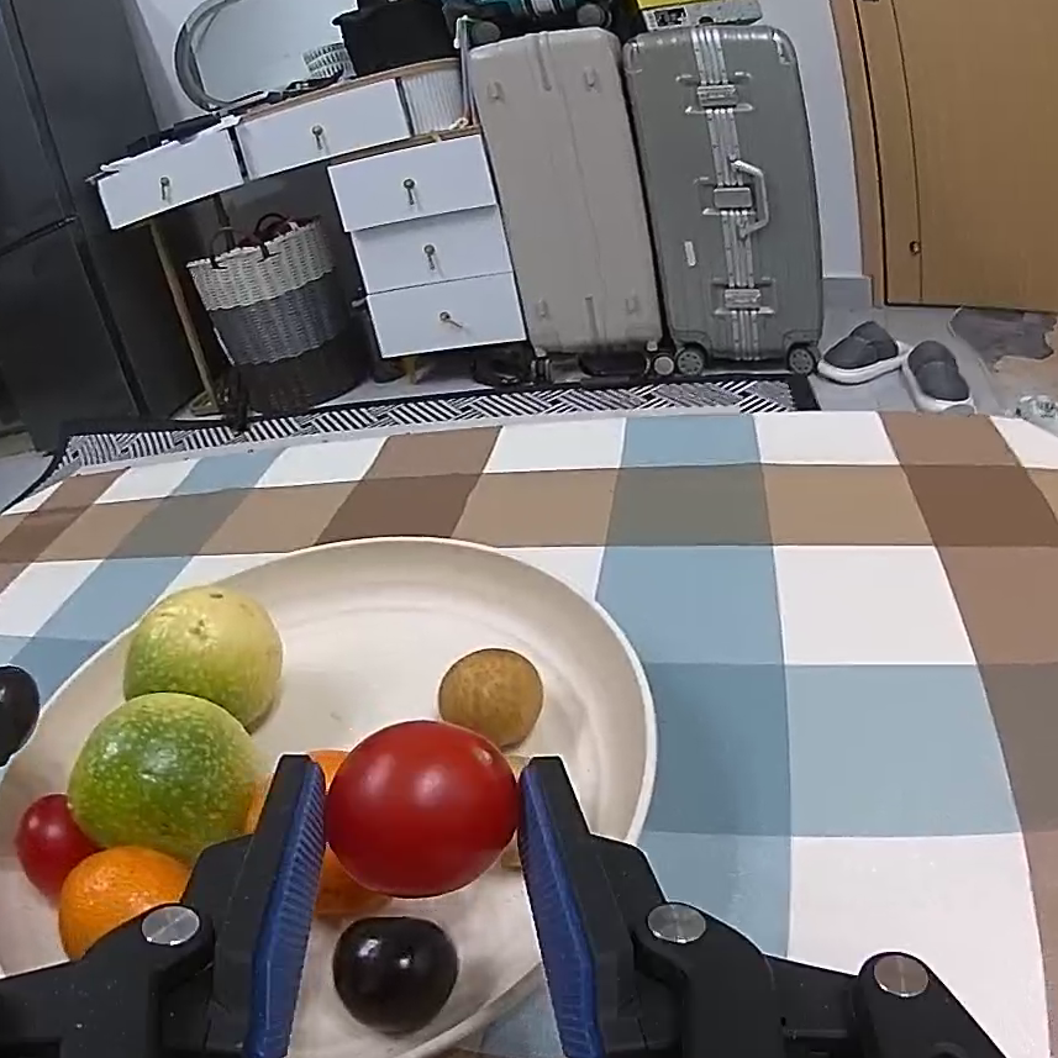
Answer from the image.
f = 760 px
(1) What's the minimum gripper opening that fits around the red tomato at pixel (420, 801)?
[A] 25.9 cm
[B] 6.6 cm
[C] 13.1 cm
[D] 3.3 cm
Solution: D
(2) From the camera's point of view, which is nearer: the cream plate at pixel (372, 617) or the red tomato at pixel (420, 801)?
[A] the red tomato
[B] the cream plate
Solution: A
